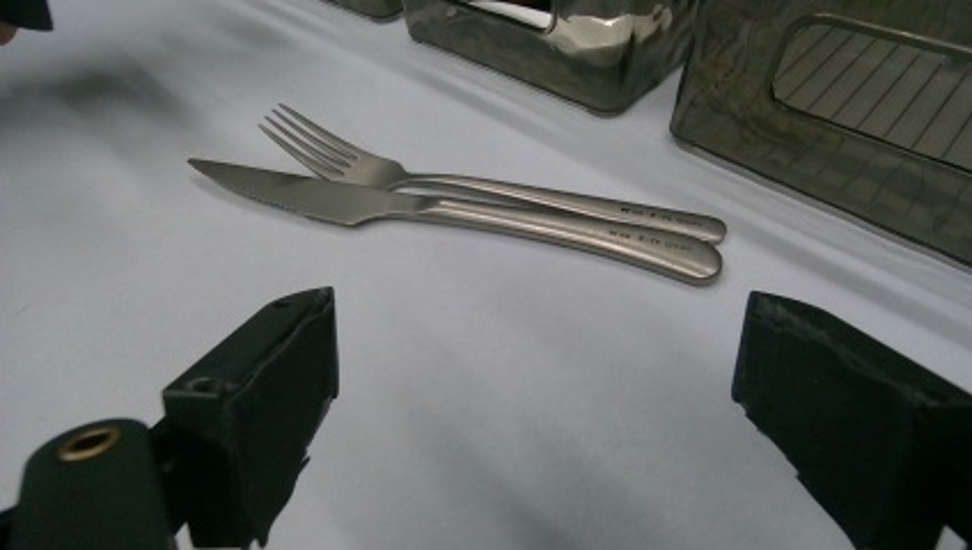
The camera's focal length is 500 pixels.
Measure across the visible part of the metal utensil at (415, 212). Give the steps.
Physical size: about 21.3 cm
Endpoints: (211, 178), (720, 264)
Size in pixels = sqrt((720 - 211)^2 + (264 - 178)^2) = 516 px
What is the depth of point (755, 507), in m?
0.124
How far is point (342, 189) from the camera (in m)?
0.210
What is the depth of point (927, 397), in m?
0.061
